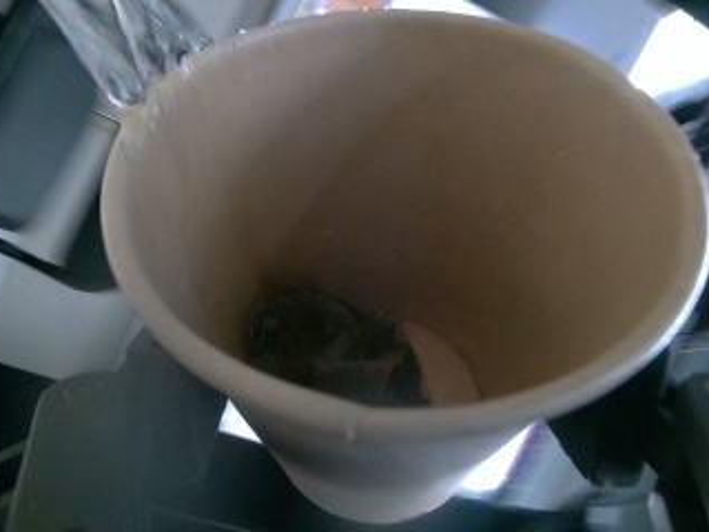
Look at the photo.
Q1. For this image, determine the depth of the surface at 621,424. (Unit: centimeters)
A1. 7.4

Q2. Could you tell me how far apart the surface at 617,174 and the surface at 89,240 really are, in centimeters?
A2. 85.2

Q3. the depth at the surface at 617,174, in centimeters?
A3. 7.8

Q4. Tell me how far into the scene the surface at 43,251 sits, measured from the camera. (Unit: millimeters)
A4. 822

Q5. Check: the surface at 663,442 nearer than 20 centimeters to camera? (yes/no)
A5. yes

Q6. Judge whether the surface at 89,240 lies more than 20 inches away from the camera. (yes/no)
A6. yes

